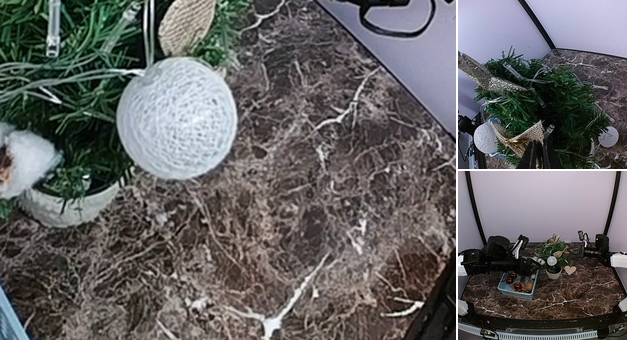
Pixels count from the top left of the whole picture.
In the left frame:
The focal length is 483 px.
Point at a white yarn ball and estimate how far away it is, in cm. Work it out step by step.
Pixel: (177, 117)
Edge pixels: (124, 146), (232, 92)
Span in the image = √((232 − 124)² + (146 − 92)²) = 121 px
Real span ≈ 5.0 cm
Depth = focal length × real span ÷ span in the image = 483 × 5.0 ÷ 121 = 20.0 cm
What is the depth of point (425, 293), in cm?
47.2
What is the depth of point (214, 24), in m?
0.238
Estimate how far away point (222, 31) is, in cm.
24.3
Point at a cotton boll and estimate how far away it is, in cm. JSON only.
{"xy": [4, 157], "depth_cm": 20.7}
